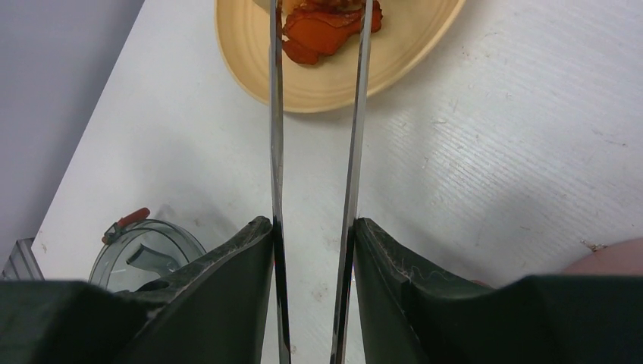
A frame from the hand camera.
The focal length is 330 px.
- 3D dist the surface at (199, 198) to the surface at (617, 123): 29 cm
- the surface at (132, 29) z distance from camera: 37 cm
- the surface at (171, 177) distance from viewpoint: 32 cm
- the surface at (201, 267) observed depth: 9 cm
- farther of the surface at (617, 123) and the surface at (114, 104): the surface at (114, 104)
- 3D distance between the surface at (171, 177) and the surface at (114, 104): 14 cm
